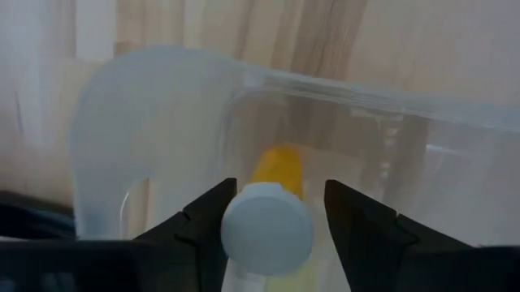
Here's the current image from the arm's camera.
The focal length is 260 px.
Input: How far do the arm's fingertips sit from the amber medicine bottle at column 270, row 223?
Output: 4.2 cm from the fingertips.
